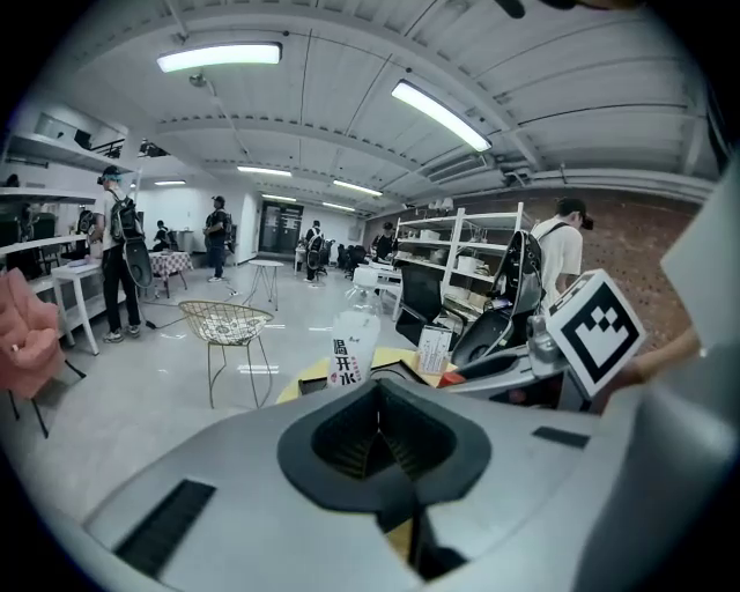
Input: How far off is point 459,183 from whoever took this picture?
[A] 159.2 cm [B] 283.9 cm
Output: [B] 283.9 cm
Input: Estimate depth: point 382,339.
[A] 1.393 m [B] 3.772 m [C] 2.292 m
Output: [C] 2.292 m
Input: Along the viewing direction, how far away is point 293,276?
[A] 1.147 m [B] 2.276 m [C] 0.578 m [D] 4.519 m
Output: [D] 4.519 m
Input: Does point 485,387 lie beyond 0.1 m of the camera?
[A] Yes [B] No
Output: [A] Yes
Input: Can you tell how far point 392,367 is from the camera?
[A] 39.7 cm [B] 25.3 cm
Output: [A] 39.7 cm
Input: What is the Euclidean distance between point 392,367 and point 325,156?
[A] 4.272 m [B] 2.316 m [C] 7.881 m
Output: [A] 4.272 m
